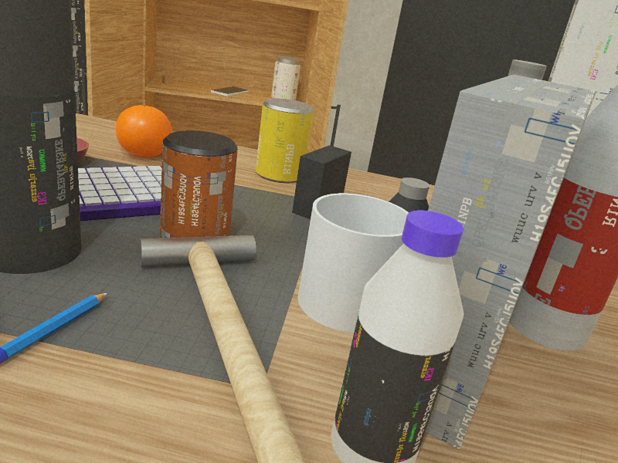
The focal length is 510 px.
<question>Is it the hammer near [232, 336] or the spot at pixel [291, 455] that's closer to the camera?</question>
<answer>the spot at pixel [291, 455]</answer>
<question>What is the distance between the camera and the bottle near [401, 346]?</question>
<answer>10.6 inches</answer>
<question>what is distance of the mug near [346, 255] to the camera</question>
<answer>16.3 inches</answer>
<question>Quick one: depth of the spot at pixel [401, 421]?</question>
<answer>11.4 inches</answer>
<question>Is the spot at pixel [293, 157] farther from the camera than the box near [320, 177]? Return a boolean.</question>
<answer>true</answer>
